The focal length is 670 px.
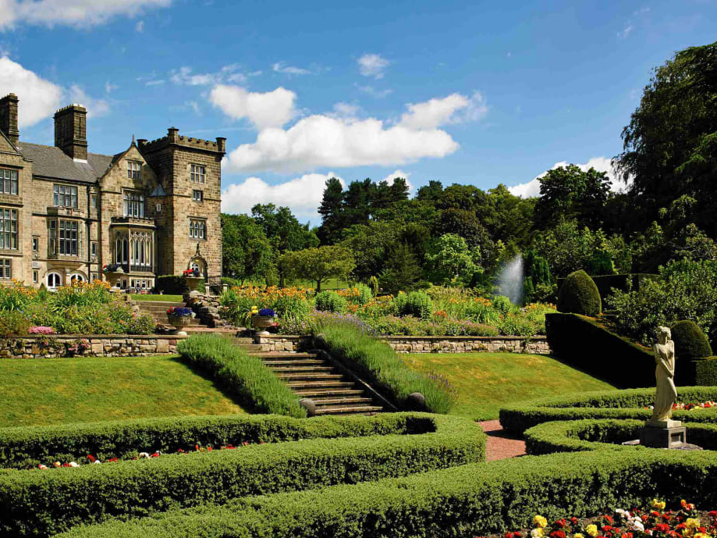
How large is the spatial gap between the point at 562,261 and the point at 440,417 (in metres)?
28.2

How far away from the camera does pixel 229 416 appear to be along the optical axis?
31.7 feet

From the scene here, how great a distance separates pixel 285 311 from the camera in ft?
60.9

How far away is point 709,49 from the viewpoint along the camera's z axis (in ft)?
103

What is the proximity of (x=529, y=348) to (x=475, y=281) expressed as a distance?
21.3m

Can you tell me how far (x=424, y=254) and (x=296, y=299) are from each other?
34731 mm

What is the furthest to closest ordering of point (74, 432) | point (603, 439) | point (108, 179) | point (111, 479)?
point (108, 179)
point (603, 439)
point (74, 432)
point (111, 479)

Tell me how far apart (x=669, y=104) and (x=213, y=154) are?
26.2 metres

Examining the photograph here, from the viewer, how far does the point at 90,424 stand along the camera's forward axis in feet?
28.1

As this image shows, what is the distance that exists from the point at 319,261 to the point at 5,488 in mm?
48230

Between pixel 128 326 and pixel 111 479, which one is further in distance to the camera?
pixel 128 326

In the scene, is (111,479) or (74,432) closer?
(111,479)

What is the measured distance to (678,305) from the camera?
1907cm

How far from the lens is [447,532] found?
250 inches

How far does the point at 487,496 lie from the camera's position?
21.3ft

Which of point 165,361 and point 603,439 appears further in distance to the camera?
point 165,361

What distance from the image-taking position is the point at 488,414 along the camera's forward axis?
593 inches

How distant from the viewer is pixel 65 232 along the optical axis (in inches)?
1431

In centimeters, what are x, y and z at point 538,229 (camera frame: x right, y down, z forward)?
(1369, -298, 5179)

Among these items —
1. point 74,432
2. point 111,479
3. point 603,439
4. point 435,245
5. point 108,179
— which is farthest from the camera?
point 435,245

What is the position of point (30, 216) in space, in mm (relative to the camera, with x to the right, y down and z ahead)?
(-17300, -2747, 34359)

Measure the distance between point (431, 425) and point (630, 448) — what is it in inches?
122

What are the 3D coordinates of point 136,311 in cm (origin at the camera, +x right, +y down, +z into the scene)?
(-603, 117, 1793)
